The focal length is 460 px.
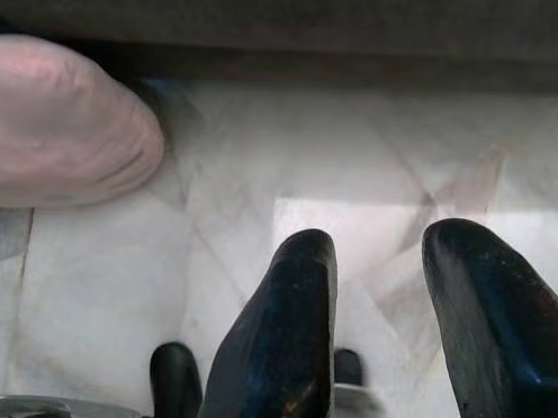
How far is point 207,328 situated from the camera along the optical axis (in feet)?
2.265

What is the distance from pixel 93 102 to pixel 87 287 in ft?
1.141

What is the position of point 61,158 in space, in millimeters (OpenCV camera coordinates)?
(-243, -56, 531)

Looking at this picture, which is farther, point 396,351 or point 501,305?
point 396,351

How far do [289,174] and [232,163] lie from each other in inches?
3.69

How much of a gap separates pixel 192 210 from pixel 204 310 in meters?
0.155

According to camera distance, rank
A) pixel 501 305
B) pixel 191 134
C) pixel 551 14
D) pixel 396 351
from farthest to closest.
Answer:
pixel 191 134
pixel 396 351
pixel 551 14
pixel 501 305

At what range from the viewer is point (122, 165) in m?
0.601

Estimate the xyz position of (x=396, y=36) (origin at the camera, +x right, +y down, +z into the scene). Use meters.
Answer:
(0.116, -0.170, 0.446)

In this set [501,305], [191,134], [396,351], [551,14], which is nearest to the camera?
[501,305]

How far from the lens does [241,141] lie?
29.50 inches

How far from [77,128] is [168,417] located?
15.48 inches

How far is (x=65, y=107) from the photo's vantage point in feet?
1.535

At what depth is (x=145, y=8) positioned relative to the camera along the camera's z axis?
426 mm

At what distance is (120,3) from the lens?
0.423 meters

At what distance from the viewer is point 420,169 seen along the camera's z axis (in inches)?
27.73

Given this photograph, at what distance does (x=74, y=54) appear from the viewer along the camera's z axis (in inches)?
18.02

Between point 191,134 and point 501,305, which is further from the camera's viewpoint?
point 191,134

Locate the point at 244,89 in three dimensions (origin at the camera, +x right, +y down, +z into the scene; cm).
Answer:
(-5.6, -20.1, 77.8)

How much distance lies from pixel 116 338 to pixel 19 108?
0.386 m

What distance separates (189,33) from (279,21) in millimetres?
92

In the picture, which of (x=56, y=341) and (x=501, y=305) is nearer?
(x=501, y=305)

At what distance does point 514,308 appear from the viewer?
61mm
